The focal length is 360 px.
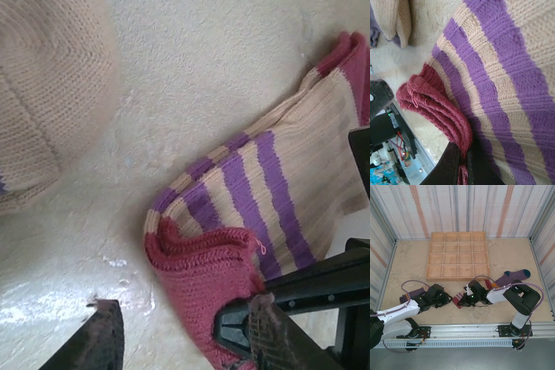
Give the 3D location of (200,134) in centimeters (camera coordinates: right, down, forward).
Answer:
(0.6, -2.1, 14.7)

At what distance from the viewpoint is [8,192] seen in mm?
88

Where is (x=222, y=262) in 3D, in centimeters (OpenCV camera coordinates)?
(1.3, 2.7, 12.6)

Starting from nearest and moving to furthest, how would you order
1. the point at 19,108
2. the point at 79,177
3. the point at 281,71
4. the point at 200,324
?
1. the point at 19,108
2. the point at 79,177
3. the point at 200,324
4. the point at 281,71

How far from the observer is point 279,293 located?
143 millimetres

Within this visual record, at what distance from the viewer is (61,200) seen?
116 mm

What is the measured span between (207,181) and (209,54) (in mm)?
51

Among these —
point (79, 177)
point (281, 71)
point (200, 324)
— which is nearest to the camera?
point (79, 177)

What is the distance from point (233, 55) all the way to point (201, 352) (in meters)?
0.13

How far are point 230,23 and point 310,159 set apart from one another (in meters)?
0.07

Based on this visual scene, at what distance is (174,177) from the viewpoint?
14.2 cm

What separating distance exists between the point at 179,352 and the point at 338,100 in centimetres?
14.4

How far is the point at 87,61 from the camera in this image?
0.09m

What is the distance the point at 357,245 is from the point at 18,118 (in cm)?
16.5

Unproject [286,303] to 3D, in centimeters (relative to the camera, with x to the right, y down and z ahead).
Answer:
(4.1, 4.8, 14.3)

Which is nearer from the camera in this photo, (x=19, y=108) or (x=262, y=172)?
(x=19, y=108)

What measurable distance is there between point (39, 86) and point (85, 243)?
0.06 metres

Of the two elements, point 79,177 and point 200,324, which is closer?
point 79,177

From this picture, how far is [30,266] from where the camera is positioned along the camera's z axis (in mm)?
112

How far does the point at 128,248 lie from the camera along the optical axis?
0.438ft

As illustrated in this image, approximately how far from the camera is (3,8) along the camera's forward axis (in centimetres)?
8.5

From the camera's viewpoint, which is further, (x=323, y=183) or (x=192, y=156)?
(x=323, y=183)

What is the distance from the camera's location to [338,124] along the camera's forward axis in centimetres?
18.6
